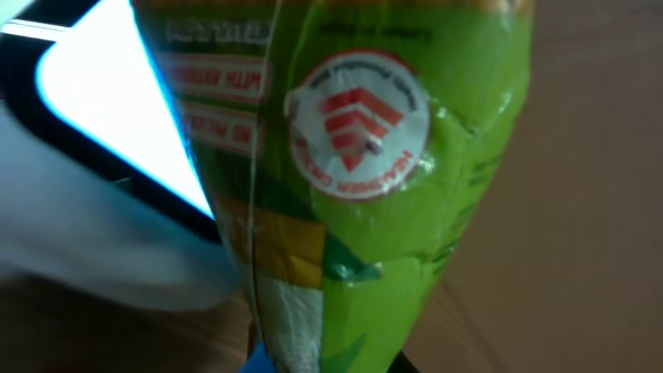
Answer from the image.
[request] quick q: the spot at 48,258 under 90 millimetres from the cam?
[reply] No
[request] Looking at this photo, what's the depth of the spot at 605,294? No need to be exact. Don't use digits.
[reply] Two hundred ninety-four millimetres
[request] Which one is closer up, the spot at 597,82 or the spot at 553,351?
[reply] The spot at 597,82
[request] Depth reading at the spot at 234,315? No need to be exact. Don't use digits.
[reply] One hundred sixty-five millimetres
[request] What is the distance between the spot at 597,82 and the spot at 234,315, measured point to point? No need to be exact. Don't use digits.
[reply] Two hundred twelve millimetres
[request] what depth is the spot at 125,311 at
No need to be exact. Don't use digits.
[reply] One hundred thirty millimetres
